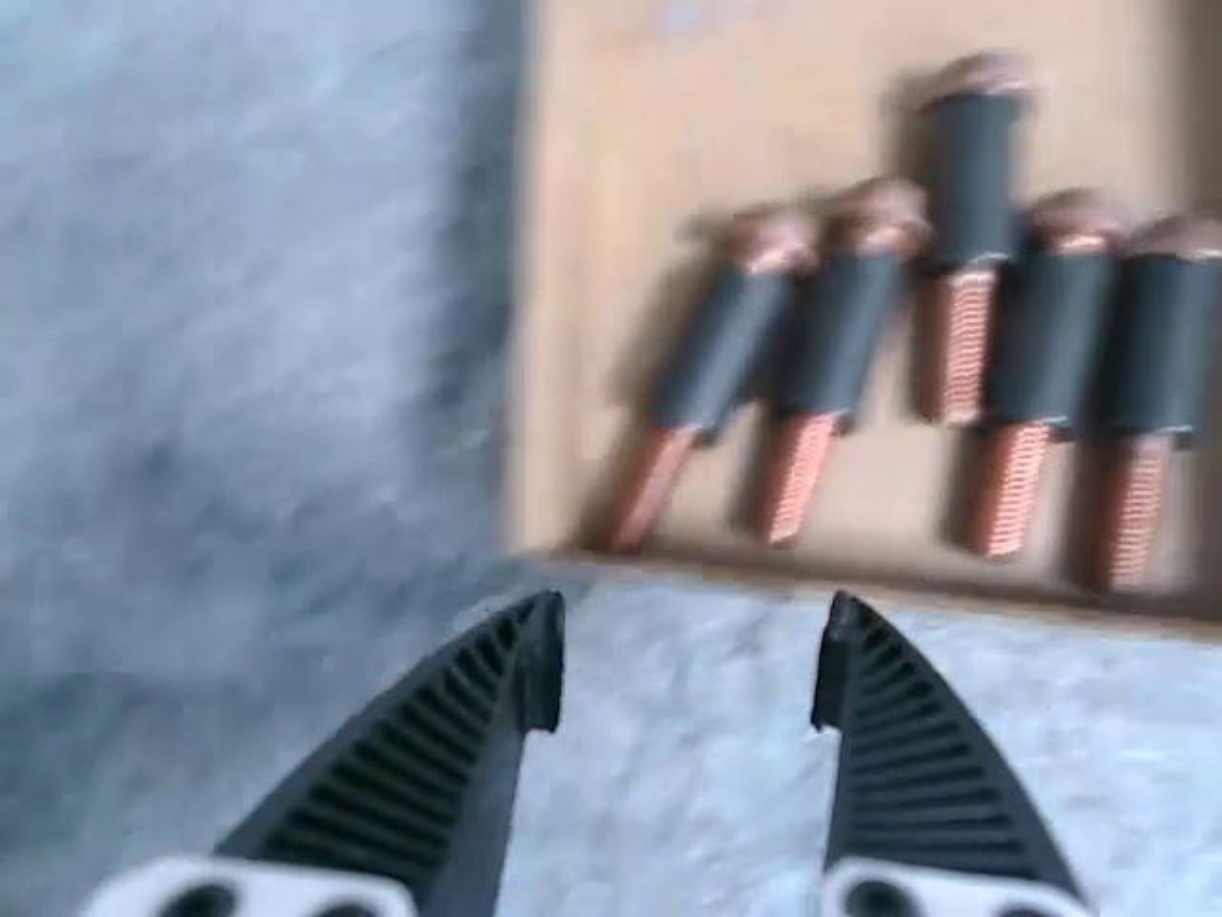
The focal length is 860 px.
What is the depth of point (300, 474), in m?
0.176
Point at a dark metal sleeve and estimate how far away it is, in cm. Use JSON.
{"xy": [1051, 325], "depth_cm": 17.2}
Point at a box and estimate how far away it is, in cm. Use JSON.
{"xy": [680, 113], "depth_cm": 19.0}
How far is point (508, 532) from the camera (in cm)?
17.5
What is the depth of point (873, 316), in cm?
16.9
